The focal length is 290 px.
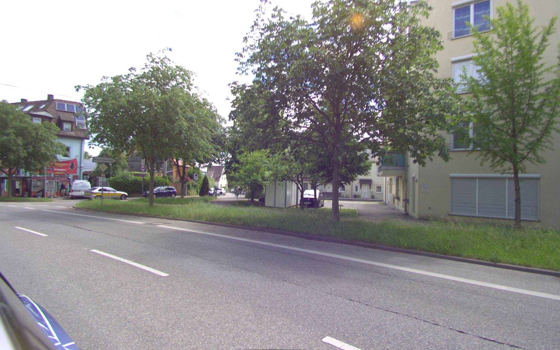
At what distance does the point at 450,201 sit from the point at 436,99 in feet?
27.5

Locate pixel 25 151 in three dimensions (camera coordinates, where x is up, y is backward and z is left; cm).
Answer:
(202, -2686, 2308)

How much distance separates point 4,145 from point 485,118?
120 ft

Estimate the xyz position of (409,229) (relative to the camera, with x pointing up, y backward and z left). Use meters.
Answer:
(-1.71, -9.32, -4.28)

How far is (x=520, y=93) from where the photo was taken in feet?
35.4

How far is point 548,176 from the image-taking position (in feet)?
42.4

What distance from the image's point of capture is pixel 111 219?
1305cm

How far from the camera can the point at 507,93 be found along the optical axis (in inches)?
520

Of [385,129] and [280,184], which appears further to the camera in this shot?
[280,184]

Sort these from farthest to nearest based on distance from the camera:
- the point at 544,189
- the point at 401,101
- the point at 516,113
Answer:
1. the point at 544,189
2. the point at 516,113
3. the point at 401,101

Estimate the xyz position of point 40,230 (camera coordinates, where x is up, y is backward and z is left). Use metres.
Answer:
(-1.79, -9.45, 7.64)

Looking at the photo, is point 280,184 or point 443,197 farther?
point 280,184

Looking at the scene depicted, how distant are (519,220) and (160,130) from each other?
58.7 ft

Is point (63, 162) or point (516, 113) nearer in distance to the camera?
point (516, 113)

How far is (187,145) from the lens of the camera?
1652cm

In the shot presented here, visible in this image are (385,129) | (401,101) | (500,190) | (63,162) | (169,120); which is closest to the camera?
(401,101)

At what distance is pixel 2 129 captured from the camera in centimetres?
2762

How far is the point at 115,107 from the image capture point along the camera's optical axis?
43.7 ft

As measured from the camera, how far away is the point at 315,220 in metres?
11.9

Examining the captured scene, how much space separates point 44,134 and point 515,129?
3797 cm

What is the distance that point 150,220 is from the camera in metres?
12.9

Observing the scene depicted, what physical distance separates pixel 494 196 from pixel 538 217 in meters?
1.78

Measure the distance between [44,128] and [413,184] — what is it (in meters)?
35.3
